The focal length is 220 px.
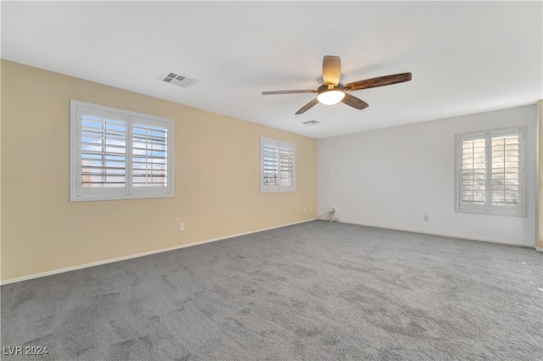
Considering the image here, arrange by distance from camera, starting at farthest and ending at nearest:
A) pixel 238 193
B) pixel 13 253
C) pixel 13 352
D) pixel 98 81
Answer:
1. pixel 238 193
2. pixel 98 81
3. pixel 13 253
4. pixel 13 352

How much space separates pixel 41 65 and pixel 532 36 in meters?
5.22

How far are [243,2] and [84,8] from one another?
1275 mm

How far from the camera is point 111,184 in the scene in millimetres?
3225

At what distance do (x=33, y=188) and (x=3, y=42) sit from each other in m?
1.56

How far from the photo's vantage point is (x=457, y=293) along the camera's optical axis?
2.36 metres

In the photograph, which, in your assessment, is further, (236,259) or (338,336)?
(236,259)

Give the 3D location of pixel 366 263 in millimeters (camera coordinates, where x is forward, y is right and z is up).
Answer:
(3246, 1383, -1199)

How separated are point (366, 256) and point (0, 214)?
4.74m

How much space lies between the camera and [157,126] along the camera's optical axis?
3.69 meters

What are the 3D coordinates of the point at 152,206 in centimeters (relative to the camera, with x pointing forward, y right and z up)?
(363, -193, -42)

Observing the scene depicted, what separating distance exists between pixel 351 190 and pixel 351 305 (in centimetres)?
456

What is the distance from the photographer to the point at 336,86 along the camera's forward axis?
2.56 meters

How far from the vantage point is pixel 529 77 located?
292 centimetres

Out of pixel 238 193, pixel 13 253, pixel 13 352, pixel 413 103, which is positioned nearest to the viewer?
pixel 13 352

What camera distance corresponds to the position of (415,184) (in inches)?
207

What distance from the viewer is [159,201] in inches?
146

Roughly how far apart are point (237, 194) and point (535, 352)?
14.1 feet

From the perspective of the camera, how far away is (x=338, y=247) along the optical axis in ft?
13.3

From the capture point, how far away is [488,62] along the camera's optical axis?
8.36 feet

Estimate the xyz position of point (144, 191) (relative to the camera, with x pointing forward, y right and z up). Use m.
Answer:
(3.54, -2.00, -0.17)

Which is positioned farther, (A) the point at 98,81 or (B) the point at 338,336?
(A) the point at 98,81
